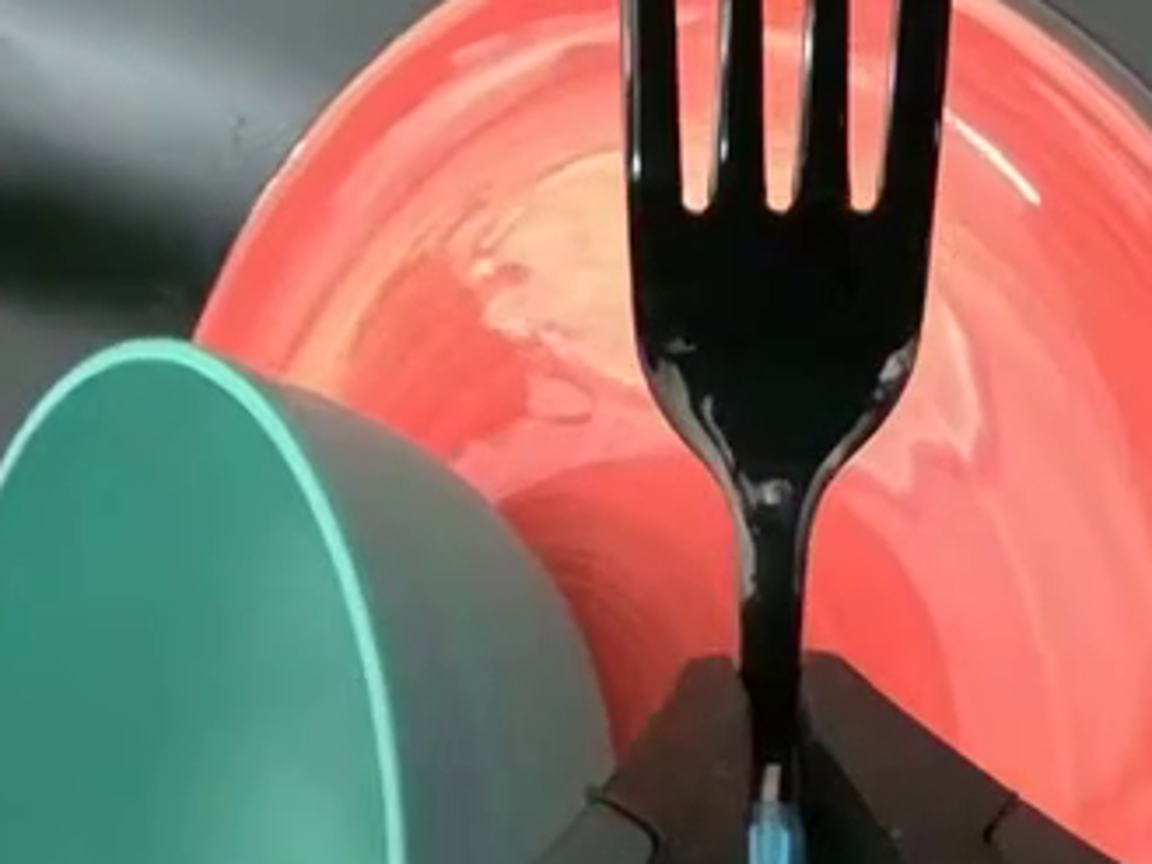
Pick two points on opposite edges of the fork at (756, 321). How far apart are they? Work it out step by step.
Actual size ≈ 2.4 cm
Edges: (635, 321), (919, 321)
Size in the image = 919 - 635 = 284 px
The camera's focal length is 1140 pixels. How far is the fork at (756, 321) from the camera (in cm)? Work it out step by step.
Depth = focal length × actual size / size in the image = 1140 × 2.4 / 284 = 9.6 cm
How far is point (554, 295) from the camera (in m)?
0.213
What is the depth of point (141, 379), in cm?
17.7
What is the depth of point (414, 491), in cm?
15.6
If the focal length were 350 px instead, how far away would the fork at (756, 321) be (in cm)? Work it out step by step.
Depth = focal length × actual size / size in the image = 350 × 2.4 / 284 = 3.0 cm
